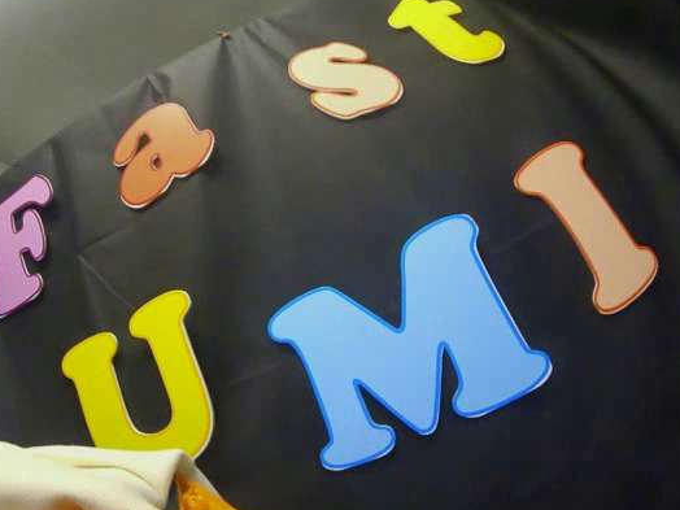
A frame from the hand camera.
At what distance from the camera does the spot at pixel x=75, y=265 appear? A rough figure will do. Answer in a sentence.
The depth is 0.66 m.

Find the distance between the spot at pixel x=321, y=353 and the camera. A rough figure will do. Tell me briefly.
Maybe 0.57 m.

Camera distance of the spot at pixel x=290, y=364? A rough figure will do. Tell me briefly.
Approximately 0.56 m.

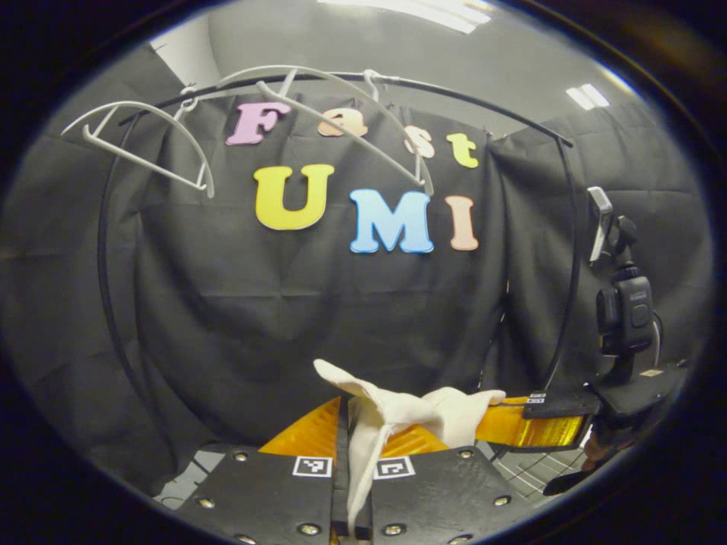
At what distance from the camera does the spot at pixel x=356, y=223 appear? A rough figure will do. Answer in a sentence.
The depth is 0.91 m.

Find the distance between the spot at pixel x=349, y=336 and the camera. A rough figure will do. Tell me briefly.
Maybe 0.89 m.

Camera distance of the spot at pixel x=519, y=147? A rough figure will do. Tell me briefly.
Approximately 1.06 m.

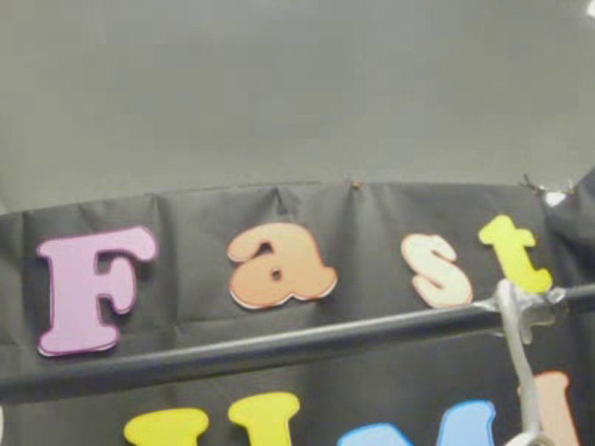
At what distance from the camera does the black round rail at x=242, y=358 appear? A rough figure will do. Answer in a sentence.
The depth is 0.22 m.

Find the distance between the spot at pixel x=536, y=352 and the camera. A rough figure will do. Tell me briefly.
Maybe 0.94 m.

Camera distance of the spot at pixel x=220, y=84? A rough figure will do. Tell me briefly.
Approximately 2.22 m.

